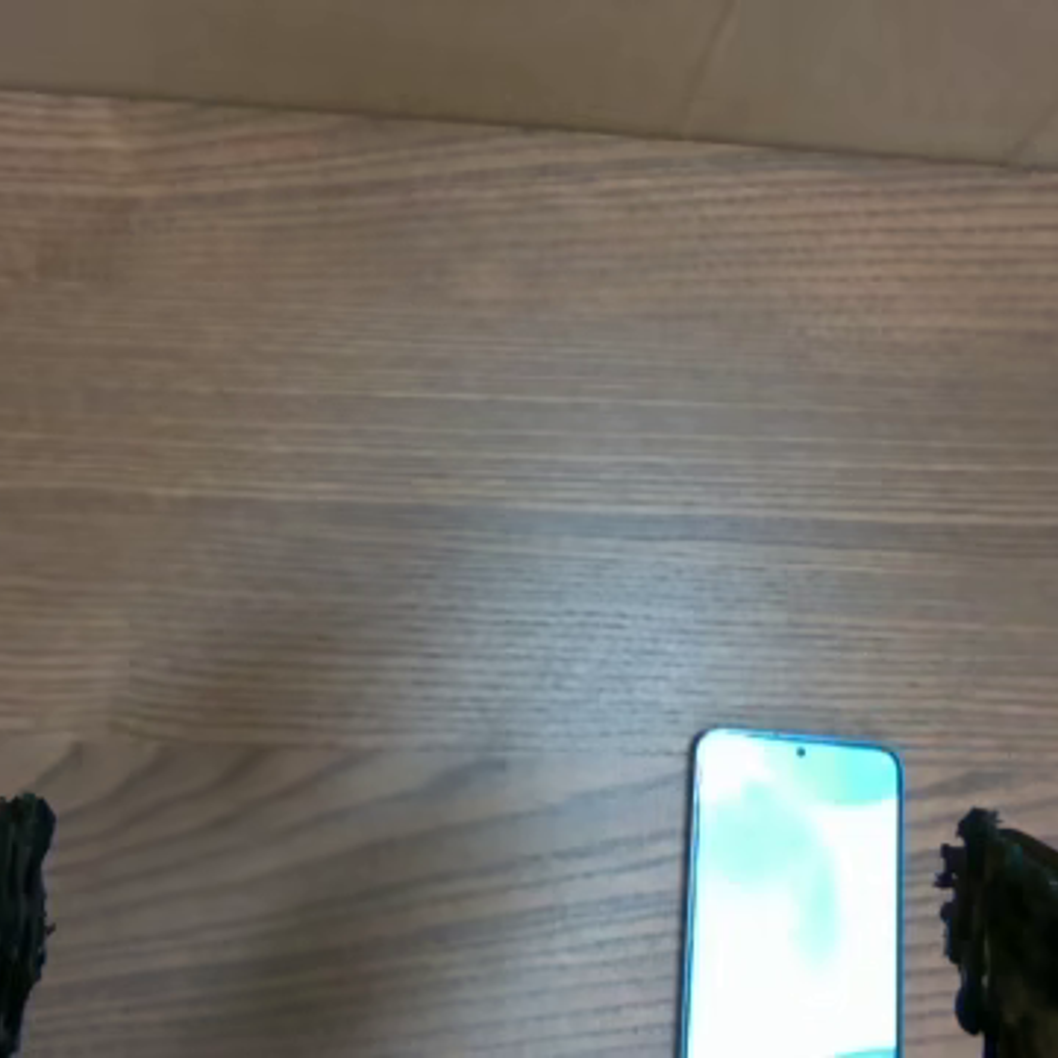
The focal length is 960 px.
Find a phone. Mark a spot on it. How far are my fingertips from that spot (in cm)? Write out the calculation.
Where the fingertips would meet: pixel (498, 869), depth ≈ 9.5 cm
Phone: pixel (794, 827), depth ≈ 33.6 cm
Ahead = object depth − fingertip depth = 33.6 − 9.5 = 24.1 cm
Right of the fingertips ≈ 10.2 cm
Down from the fingertips ≈ 7.1 cm
Straight-line distance = √(ahead² + right² + down²) = √(24.1² + 10.2² + 7.1²) = 27.1 cm
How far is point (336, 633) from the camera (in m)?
0.348
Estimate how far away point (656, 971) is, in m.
0.330
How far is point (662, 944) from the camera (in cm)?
33.2
